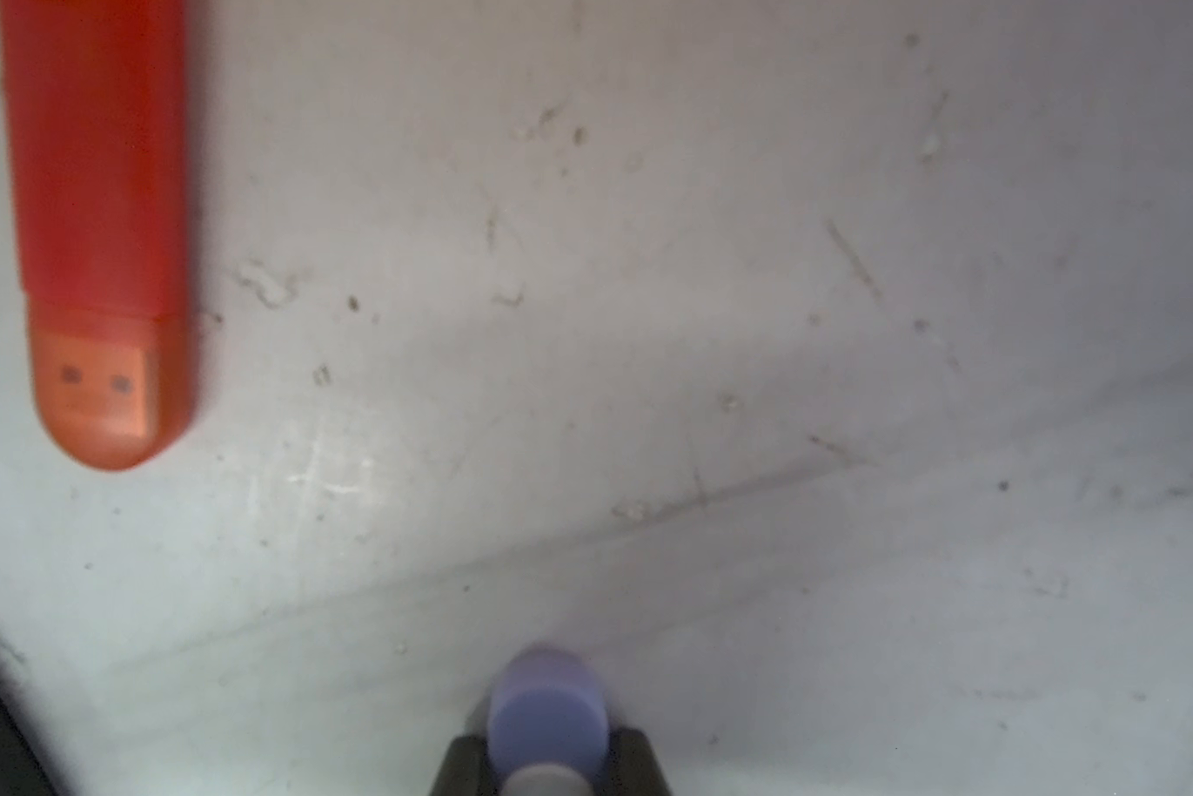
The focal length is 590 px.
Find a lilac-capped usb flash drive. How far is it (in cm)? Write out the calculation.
Location: (543, 699)
Endpoints: (486, 713), (608, 714)
Apparent size = √((608 - 486)² + (714 - 713)²) = 122 px
True size ≈ 1.8 cm
Depth = focal length · true size / apparent size = 590 · 1.8 / 122 = 8.7 cm
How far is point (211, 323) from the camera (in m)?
0.078
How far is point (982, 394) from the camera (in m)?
0.078
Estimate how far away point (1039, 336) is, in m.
0.076
